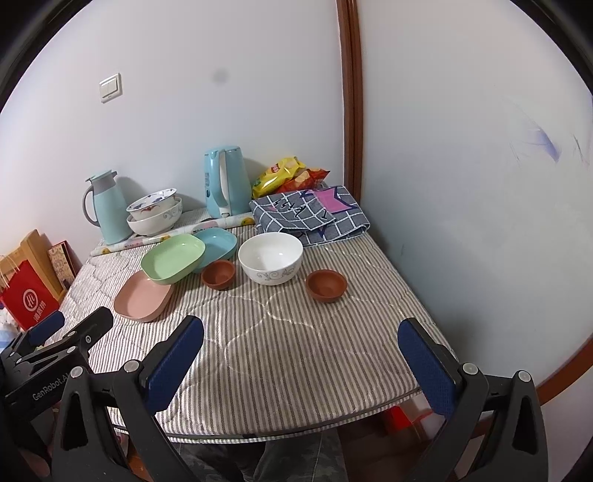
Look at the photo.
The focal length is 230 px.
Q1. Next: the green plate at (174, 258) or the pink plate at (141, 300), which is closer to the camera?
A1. The pink plate.

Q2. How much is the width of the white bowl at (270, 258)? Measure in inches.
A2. 5 inches.

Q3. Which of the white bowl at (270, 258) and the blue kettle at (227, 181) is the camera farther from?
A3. The blue kettle.

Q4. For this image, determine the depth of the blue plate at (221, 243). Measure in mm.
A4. 536 millimetres.

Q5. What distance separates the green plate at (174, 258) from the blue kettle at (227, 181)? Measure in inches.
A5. 10 inches.

